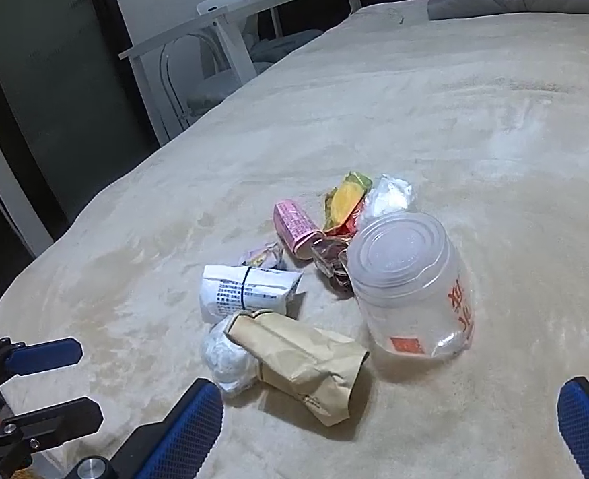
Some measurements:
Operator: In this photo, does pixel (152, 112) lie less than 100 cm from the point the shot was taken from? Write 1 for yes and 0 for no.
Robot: 0
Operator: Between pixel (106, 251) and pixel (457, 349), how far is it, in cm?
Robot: 48.1 cm
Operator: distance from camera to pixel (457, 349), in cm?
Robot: 24.1 cm
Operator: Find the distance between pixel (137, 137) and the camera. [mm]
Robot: 1669 mm
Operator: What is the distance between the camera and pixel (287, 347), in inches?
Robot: 9.3 in
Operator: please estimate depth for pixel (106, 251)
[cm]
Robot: 54.3 cm
